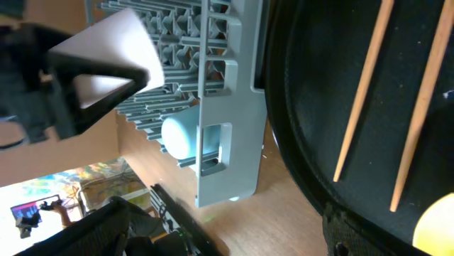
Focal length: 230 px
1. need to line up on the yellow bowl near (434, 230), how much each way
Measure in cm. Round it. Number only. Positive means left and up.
[-14, -6]
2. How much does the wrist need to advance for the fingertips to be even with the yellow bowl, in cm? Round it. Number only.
4
